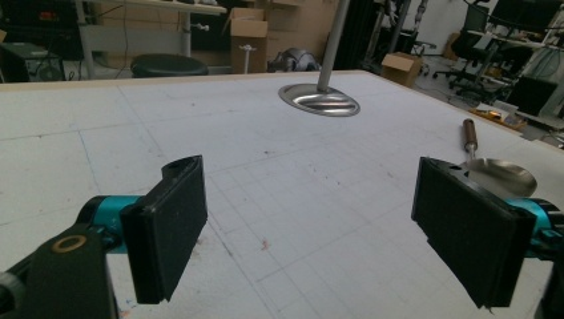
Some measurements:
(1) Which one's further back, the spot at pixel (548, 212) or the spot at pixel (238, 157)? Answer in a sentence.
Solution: From the camera's viewpoint, the farther of the spot at pixel (548, 212) and the spot at pixel (238, 157) is the spot at pixel (238, 157).
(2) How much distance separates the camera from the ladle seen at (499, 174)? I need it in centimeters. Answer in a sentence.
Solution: The ladle seen at (499, 174) is at a depth of 29.6 centimetres.
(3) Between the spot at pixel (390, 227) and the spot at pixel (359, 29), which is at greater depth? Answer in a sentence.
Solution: Between the spot at pixel (390, 227) and the spot at pixel (359, 29), the one lying at greater depth is the spot at pixel (359, 29).
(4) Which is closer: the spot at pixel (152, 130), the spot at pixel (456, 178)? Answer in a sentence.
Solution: Between the spot at pixel (456, 178) and the spot at pixel (152, 130), the nearer to the camera turns out to be the spot at pixel (456, 178).
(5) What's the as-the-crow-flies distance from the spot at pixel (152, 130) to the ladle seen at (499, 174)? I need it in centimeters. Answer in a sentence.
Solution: The actual distance between the spot at pixel (152, 130) and the ladle seen at (499, 174) is close to 38.2 centimetres.
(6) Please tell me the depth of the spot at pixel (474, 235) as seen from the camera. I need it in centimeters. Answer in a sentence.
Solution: From the viewpoint of this photo, the spot at pixel (474, 235) is 7.1 centimetres away.
